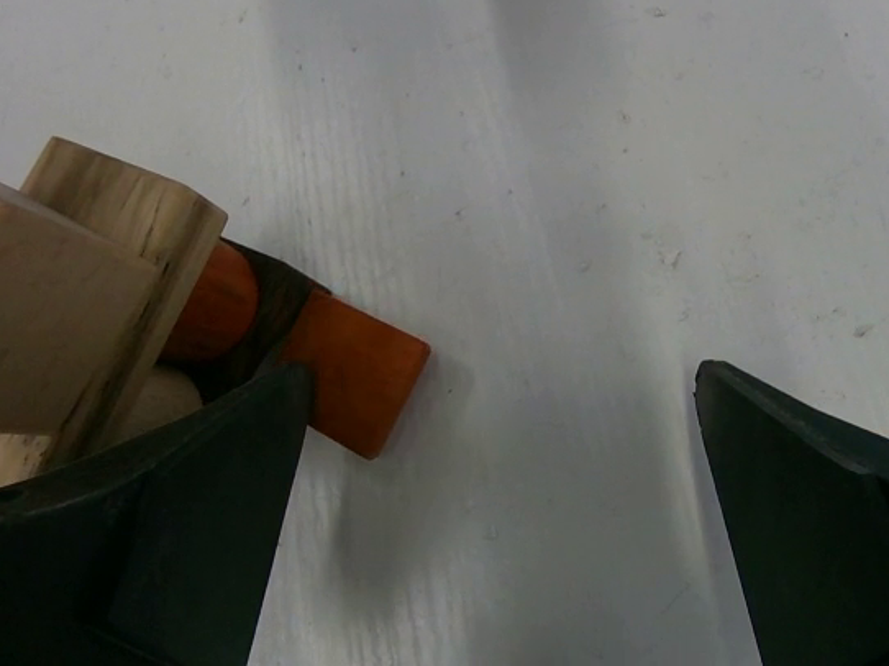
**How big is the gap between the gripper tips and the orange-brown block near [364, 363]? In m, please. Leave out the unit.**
0.034

